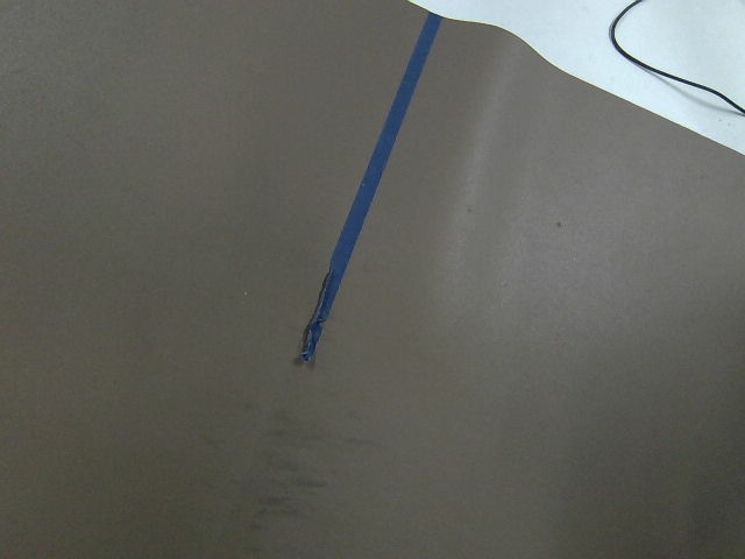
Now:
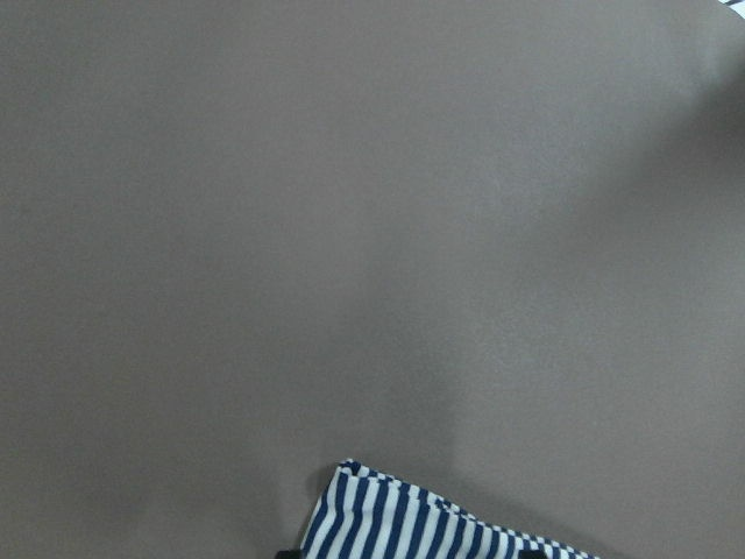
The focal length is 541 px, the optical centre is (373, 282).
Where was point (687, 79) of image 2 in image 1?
out of view
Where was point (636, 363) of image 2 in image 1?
out of view
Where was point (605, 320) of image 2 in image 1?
out of view
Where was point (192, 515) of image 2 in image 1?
out of view
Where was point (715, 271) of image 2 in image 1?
out of view
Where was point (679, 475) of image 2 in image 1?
out of view
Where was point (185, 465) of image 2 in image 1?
out of view
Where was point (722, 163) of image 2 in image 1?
out of view
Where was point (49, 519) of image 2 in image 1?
out of view
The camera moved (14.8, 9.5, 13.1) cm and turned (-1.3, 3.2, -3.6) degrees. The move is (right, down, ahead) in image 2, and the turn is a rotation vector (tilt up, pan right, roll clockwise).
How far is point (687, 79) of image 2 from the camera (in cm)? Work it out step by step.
Same point in image 1: out of view, so can't triangulate
Depth ≈ 27.1 cm
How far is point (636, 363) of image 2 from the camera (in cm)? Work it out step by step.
Same point in image 1: out of view, so can't triangulate
Depth ≈ 22.1 cm
